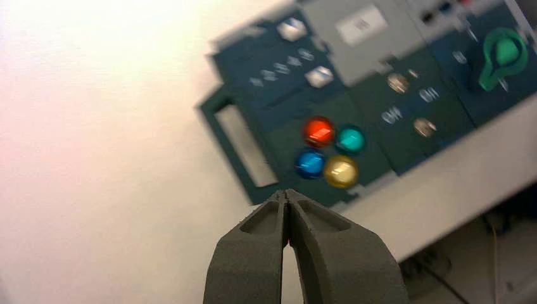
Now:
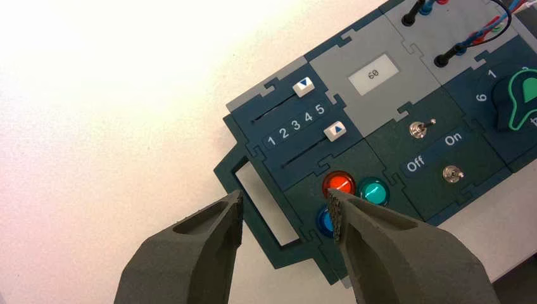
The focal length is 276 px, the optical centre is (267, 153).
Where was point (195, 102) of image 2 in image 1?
[181, 43]
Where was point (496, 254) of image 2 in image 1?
[452, 208]
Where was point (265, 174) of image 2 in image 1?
[249, 115]
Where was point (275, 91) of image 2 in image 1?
[266, 33]
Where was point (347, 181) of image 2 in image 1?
[328, 127]
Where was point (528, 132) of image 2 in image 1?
[497, 93]
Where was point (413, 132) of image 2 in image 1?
[393, 85]
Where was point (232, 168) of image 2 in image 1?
[215, 107]
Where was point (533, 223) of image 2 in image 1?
[487, 182]
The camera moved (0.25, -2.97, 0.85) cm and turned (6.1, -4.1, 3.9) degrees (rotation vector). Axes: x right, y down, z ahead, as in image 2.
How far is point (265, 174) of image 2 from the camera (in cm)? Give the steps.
In image 1: (249, 115)
Lens distortion: small
Without the rotation = (249, 115) rotated by (-6.1, 4.1, -3.9) degrees = (267, 145)
Disparity in y = 145 - 174 = -29 px
Pixels from centre = 145 - 153 = -8 px
Depth = (focal length · move down - pixels from centre · move ahead) / disparity = (276 · (-2.97) - (-8) · 0.85) / (-29) = (-819.72 - (-6.8)) / (-29) = -812.92 / (-29) = 28.0 cm
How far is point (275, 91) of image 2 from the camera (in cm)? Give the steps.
In image 1: (266, 33)
Lens distortion: small
Without the rotation = (266, 33) rotated by (-6.1, 4.1, -3.9) degrees = (279, 66)
Disparity in y = 66 - 91 = -25 px
Pixels from centre = 66 - 153 = -87 px
Depth = (focal length · move down - pixels from centre · move ahead) / disparity = (276 · (-2.97) - (-87) · 0.85) / (-25) = (-819.72 - (-73.95)) / (-25) = -745.77 / (-25) = 29.8 cm
